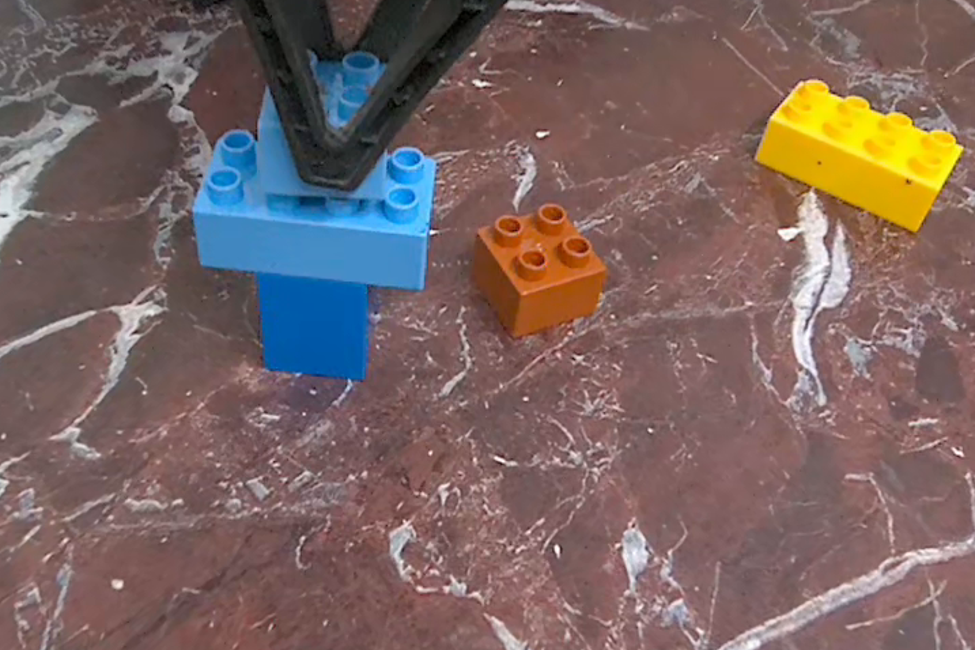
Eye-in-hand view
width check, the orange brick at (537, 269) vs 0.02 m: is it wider yes
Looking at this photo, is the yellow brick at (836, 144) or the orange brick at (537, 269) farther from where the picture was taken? yellow brick
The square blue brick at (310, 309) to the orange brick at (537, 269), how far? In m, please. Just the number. 0.073
